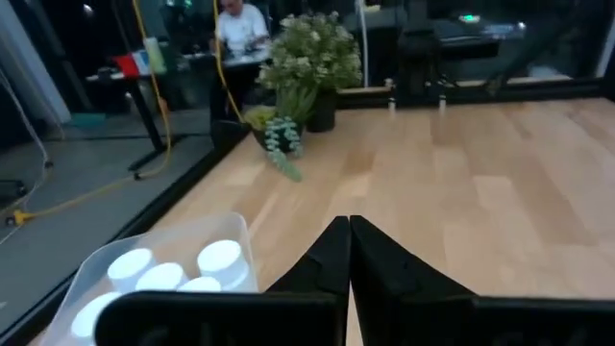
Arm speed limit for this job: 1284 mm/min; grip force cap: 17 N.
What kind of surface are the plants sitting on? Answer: A light wooden tabletop
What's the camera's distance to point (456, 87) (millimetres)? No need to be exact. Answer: 687
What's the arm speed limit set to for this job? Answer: 1284 mm/min
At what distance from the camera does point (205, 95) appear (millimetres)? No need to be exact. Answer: 3710
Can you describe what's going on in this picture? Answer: A dark gripper reaches in from the bottom over a light wooden surface, with a clear container of white-topped items at the lower left. Leafy plants sit near the far left corner of the wood. Behind them, a person in a light top is at a desk in a dim room with cables hanging down.
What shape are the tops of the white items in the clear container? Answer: Round
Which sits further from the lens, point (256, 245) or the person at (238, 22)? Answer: person at (238, 22)
